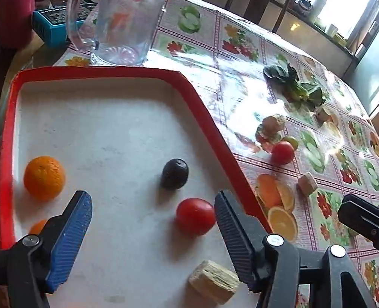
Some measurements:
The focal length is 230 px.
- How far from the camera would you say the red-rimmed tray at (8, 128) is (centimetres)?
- That's 14.9cm.
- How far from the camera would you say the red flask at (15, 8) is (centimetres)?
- That's 22.8cm.
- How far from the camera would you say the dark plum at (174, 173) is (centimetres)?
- That's 20.1cm.
